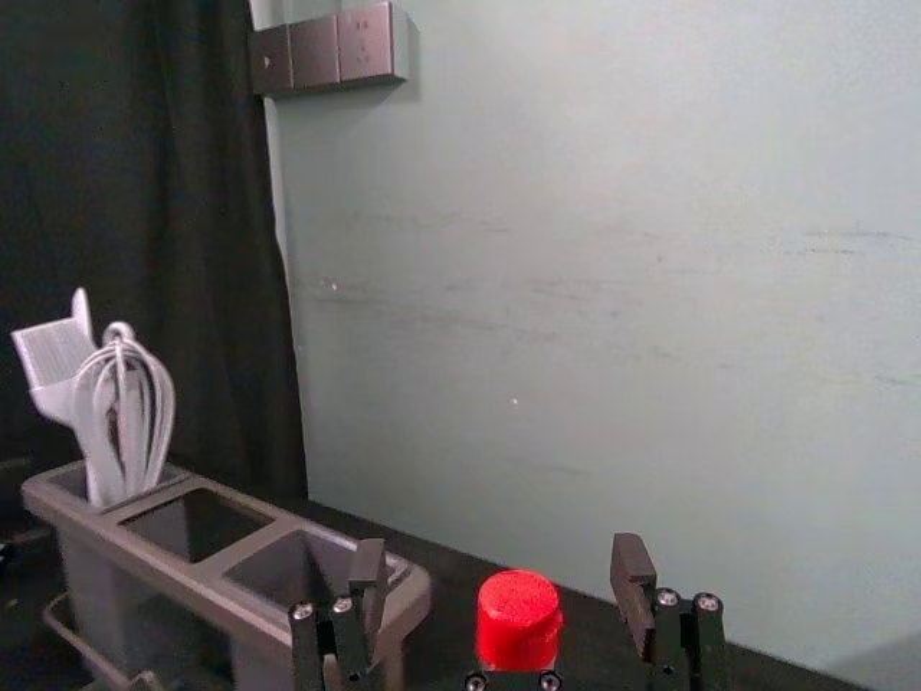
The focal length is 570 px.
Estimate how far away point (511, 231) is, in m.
0.745
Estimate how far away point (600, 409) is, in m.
0.740
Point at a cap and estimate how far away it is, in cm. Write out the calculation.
Pixel: (518, 619)
Opposite edges: (477, 621), (561, 621)
Size in pixels = 561 − 477 = 84 px
Actual size ≈ 3.1 cm
Depth = focal length × actual size / size in pixels = 570 × 3.1 / 84 = 21.0 cm
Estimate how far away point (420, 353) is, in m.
0.859
